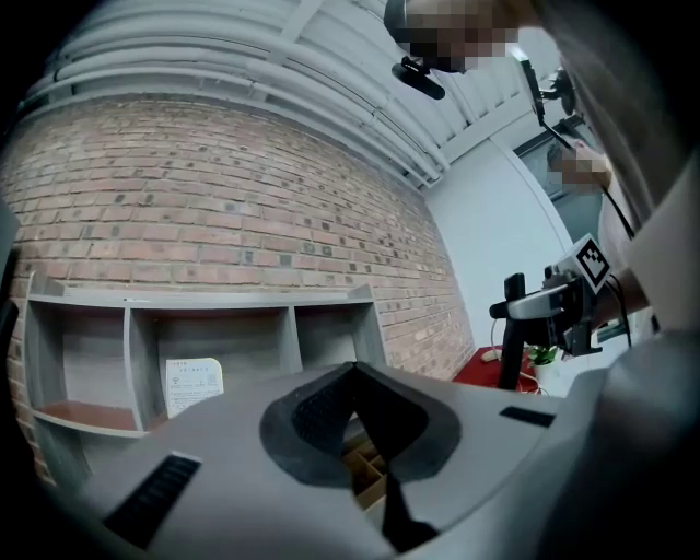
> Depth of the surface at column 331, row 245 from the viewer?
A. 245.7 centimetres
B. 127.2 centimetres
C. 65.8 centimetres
C. 65.8 centimetres
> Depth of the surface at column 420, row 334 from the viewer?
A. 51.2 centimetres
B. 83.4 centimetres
B. 83.4 centimetres
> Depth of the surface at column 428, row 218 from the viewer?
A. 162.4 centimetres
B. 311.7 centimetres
A. 162.4 centimetres
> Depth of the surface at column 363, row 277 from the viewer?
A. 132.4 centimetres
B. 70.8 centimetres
B. 70.8 centimetres
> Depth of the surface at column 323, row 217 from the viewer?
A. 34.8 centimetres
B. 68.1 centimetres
B. 68.1 centimetres
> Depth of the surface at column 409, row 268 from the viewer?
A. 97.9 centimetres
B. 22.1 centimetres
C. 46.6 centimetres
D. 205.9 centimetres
A. 97.9 centimetres
